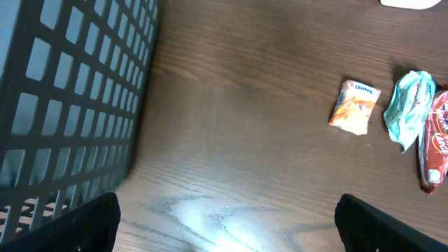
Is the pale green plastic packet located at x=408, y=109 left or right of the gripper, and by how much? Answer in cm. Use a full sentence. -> The left/right displacement of the pale green plastic packet located at x=408, y=109 relative to the tool tip is 26.6 cm right.
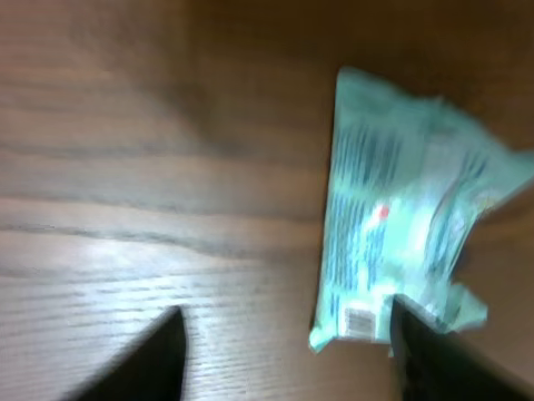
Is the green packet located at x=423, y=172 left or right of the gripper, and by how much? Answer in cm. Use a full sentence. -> The left/right displacement of the green packet located at x=423, y=172 relative to the tool tip is 6.5 cm right.
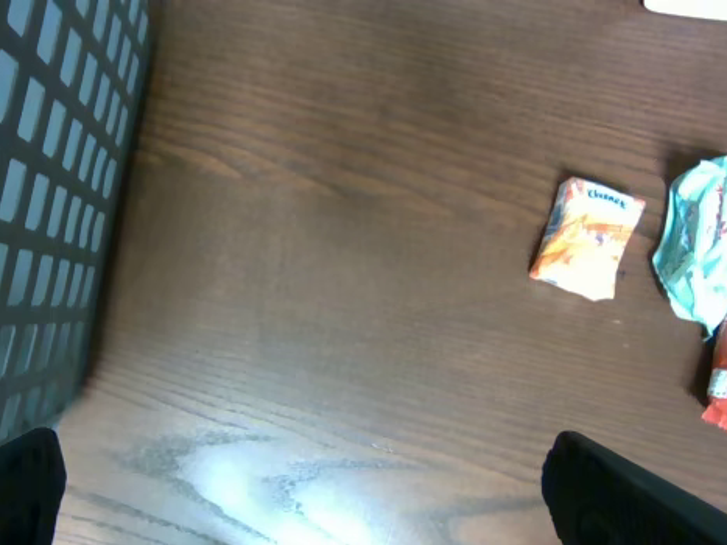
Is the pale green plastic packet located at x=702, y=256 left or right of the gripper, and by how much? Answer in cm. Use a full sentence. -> The left/right displacement of the pale green plastic packet located at x=702, y=256 relative to the tool tip is 26.4 cm right.
